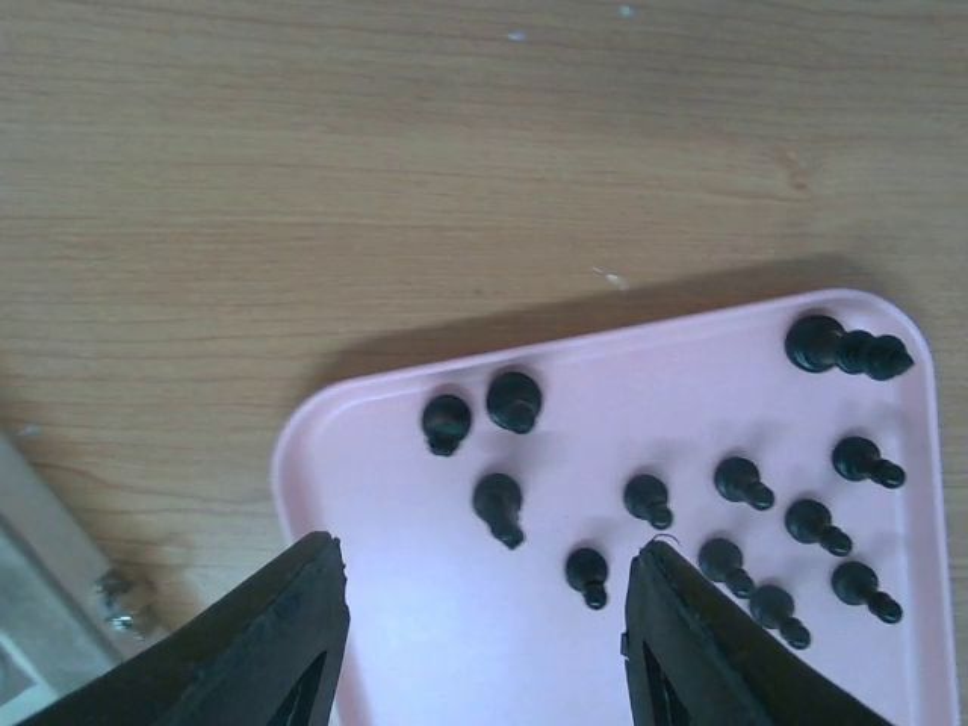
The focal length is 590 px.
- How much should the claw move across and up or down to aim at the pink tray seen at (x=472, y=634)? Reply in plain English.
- Depth aside, aligning with the pink tray needs a move of 0.007 m left and 0.112 m down.
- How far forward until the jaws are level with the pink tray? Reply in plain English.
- Along where the gripper points, the separation between its tips and the pink tray is 0.080 m.
